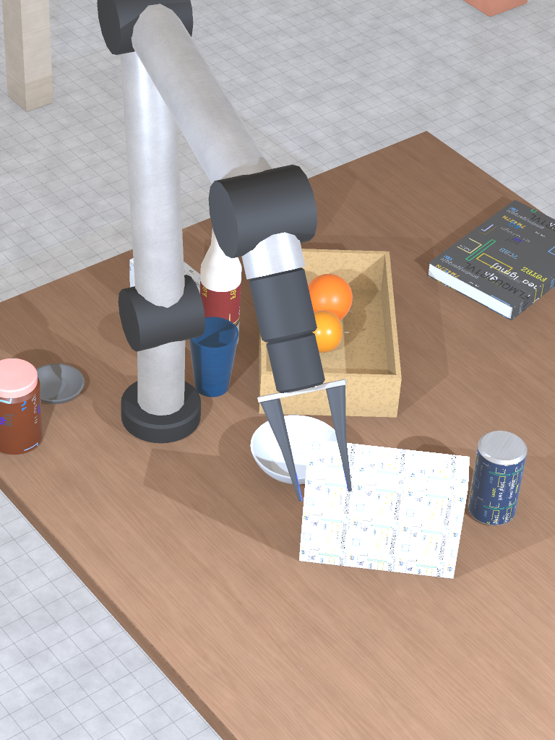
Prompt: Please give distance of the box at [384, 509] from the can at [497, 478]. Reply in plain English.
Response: 0.6 ft or so.

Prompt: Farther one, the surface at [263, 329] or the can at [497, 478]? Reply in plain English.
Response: Probably the can at [497, 478].

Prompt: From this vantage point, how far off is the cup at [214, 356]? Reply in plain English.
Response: Around 8.3 ft.

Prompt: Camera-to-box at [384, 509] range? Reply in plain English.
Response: Around 7.4 ft.

